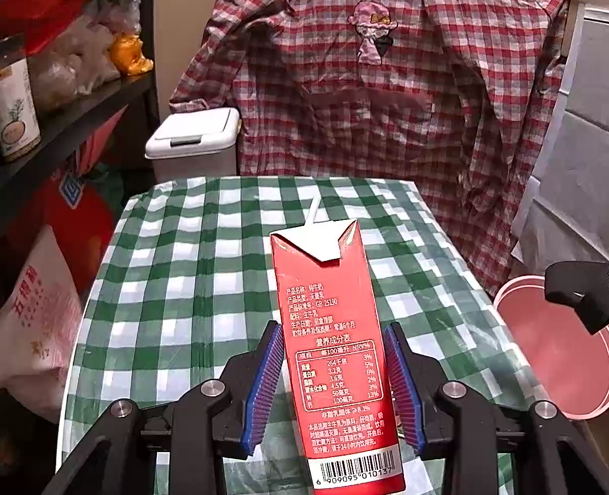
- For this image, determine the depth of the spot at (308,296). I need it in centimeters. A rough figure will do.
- 12 cm
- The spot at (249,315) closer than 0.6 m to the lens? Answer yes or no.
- yes
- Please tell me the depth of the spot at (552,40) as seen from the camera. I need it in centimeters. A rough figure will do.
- 36 cm
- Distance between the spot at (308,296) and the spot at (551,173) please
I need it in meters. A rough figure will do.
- 0.58 m
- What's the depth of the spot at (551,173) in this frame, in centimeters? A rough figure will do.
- 44 cm
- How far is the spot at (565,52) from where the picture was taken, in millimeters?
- 348 mm
